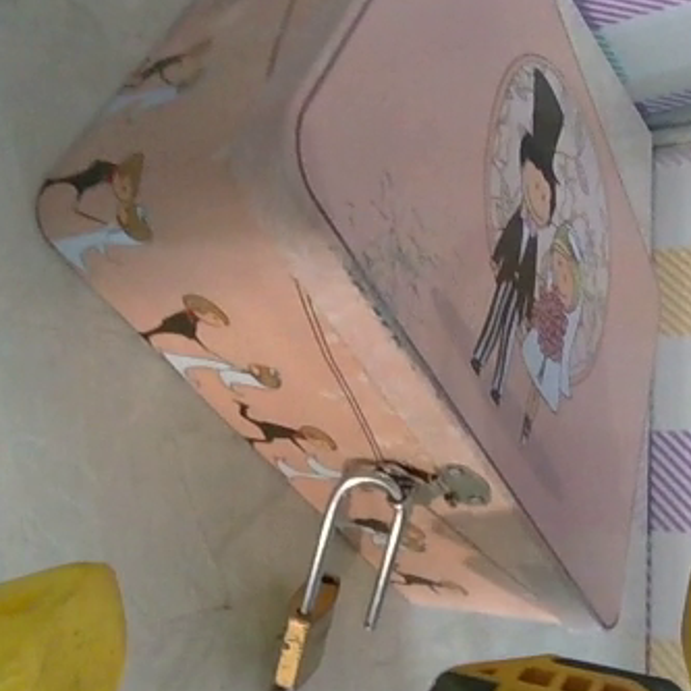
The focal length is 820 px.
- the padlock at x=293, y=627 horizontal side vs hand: left
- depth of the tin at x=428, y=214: 21.0 cm
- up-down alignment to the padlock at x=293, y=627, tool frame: down by 13.3 cm
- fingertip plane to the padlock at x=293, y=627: 11.7 cm
